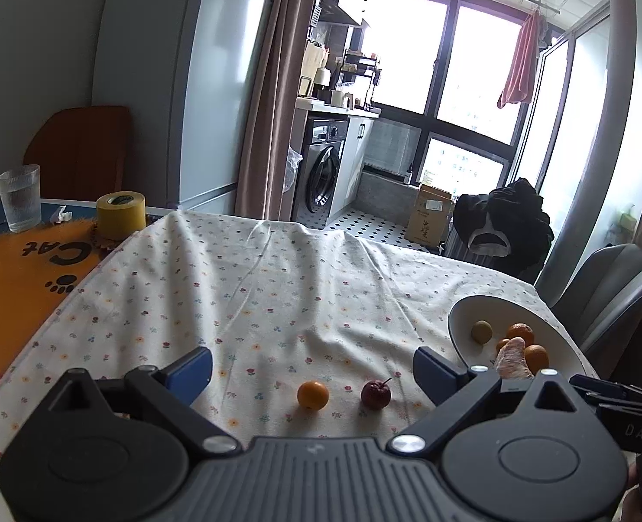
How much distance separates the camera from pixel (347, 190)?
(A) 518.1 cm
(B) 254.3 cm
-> B
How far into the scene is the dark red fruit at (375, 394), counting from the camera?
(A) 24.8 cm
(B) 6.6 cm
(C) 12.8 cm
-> A
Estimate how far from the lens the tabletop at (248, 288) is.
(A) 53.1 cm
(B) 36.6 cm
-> B
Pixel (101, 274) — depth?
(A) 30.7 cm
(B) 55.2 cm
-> A
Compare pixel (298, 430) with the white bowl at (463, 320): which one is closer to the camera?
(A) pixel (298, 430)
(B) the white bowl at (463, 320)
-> A
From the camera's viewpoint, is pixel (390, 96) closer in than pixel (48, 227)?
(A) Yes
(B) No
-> B
